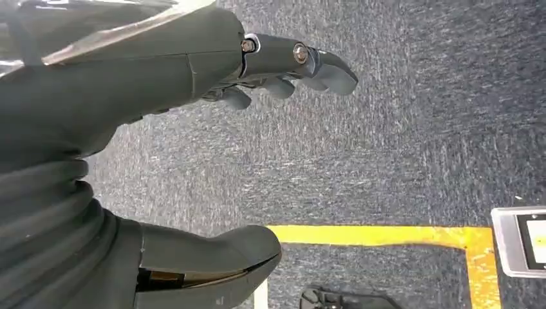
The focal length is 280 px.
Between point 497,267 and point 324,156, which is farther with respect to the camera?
point 324,156

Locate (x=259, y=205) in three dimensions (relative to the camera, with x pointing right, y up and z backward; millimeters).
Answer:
(-49, -136, -759)

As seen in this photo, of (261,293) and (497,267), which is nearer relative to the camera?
(497,267)

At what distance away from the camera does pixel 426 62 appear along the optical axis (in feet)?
1.936

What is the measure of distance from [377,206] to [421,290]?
177 mm

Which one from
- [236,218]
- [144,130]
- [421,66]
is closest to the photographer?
[421,66]

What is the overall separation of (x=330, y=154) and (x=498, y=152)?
0.327m

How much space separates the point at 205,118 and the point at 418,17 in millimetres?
662

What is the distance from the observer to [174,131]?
99.2 centimetres

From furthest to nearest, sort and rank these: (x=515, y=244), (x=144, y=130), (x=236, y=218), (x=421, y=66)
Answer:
(x=144, y=130)
(x=236, y=218)
(x=421, y=66)
(x=515, y=244)

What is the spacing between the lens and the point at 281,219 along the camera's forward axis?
0.719 m

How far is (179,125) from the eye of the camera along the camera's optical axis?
3.210 ft

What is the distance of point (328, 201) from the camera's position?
0.658 meters

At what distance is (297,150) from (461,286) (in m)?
0.443

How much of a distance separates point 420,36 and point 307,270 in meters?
0.594

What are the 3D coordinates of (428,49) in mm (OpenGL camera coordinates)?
(326, 230, -592)

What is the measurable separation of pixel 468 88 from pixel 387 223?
1.042ft

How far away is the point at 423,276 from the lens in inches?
21.13

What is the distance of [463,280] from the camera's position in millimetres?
504

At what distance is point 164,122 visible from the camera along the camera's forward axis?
1.027 meters

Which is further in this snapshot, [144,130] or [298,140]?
[144,130]

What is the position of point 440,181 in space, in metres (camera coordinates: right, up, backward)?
(0.324, -0.050, -0.545)

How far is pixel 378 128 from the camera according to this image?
2.038ft
